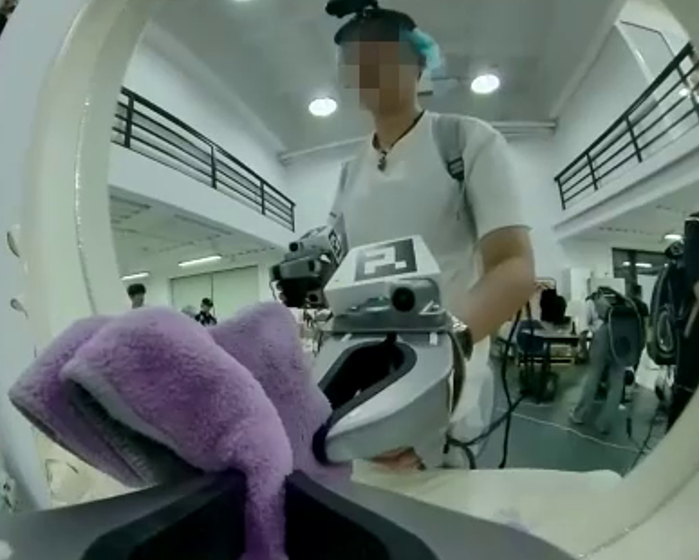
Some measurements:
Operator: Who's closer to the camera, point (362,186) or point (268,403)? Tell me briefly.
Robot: Looking at point (362,186) and point (268,403), what sits nearer the lens is point (268,403).
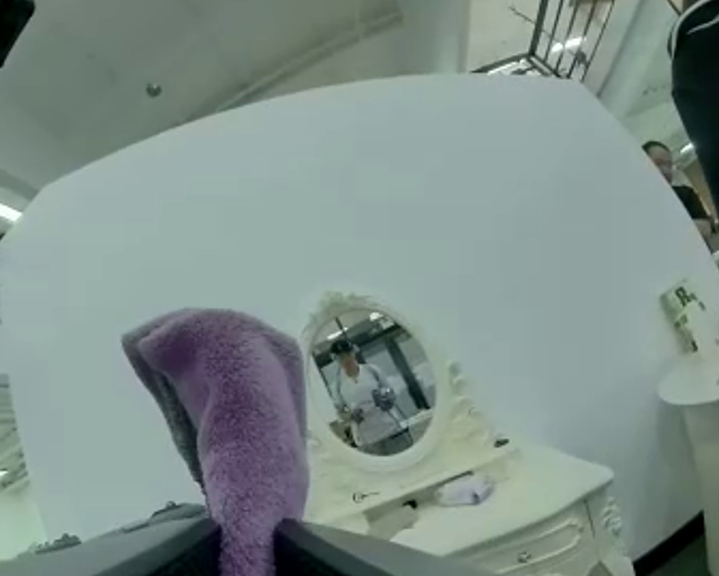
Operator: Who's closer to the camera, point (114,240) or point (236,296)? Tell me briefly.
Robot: Looking at point (114,240) and point (236,296), what sits nearer the lens is point (236,296).
